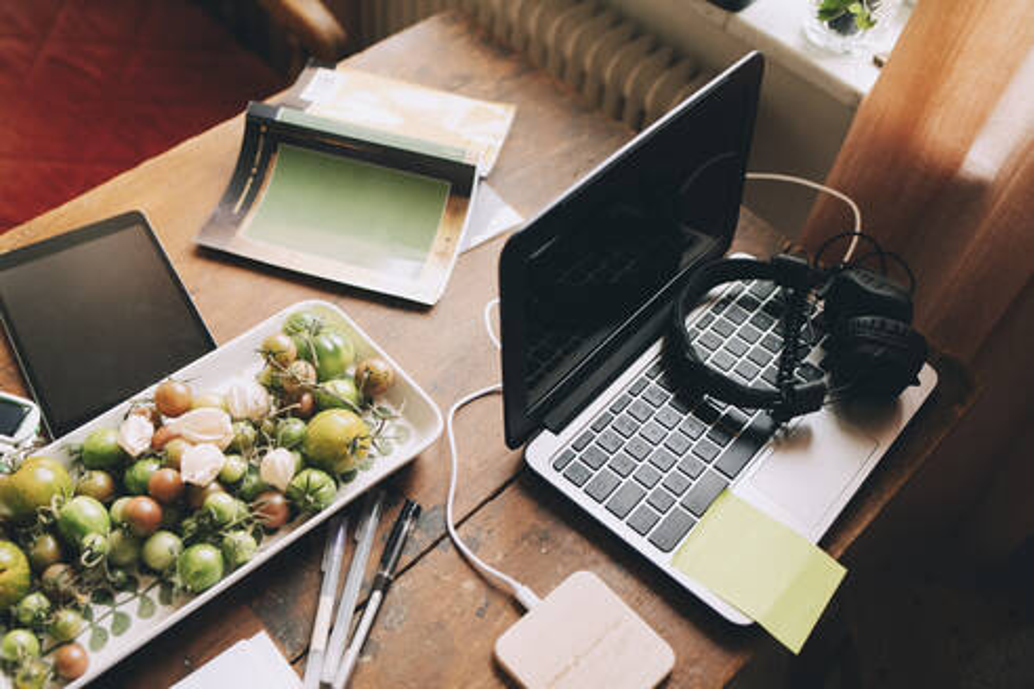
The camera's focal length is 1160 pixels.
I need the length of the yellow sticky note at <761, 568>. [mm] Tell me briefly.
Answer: around 94 mm
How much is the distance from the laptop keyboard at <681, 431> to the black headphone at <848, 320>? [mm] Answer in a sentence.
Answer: I'd say 140 mm.
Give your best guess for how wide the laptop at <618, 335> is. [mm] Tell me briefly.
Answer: 319 mm or so.
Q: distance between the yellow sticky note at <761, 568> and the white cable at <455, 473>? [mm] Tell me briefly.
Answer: Just about 207 mm.
